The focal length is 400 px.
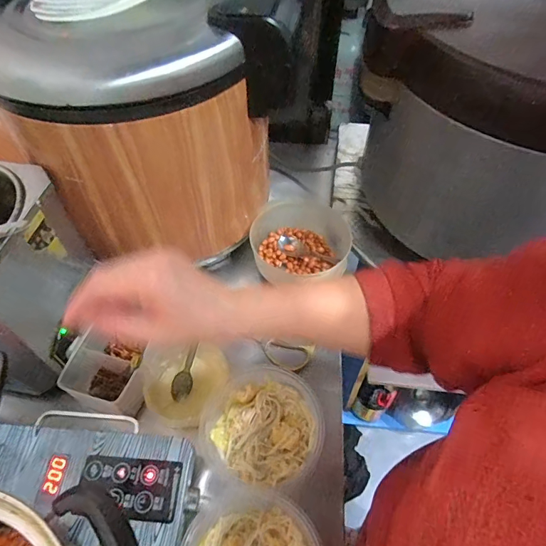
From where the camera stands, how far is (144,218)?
536 mm

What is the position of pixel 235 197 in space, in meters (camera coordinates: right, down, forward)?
(-0.057, -0.116, 0.606)

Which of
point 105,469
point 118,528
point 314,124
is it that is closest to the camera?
point 118,528

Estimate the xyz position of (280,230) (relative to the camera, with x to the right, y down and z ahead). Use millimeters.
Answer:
(12, -78, 717)

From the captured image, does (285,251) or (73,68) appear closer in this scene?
(73,68)

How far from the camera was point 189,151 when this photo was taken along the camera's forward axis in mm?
481

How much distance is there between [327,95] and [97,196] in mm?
576

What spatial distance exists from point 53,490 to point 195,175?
404mm

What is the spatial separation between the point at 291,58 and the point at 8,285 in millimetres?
652

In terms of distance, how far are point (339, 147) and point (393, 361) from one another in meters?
0.580

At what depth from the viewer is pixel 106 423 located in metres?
0.508

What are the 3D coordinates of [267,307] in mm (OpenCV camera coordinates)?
(-5, 28, 330)

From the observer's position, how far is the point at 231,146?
1.740 feet

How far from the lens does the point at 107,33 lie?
42.3 cm

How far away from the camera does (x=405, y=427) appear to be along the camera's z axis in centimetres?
125.8

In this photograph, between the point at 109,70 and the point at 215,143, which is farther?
the point at 215,143

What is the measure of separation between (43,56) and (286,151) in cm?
52.0

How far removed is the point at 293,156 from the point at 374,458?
0.938 metres

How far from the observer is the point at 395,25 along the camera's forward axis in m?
0.499

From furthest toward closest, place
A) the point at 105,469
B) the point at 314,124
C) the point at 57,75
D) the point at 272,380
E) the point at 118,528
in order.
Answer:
the point at 314,124, the point at 272,380, the point at 105,469, the point at 57,75, the point at 118,528

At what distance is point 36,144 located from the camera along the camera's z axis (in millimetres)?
473

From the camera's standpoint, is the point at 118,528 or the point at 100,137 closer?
the point at 118,528

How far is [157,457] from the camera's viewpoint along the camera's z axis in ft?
1.540
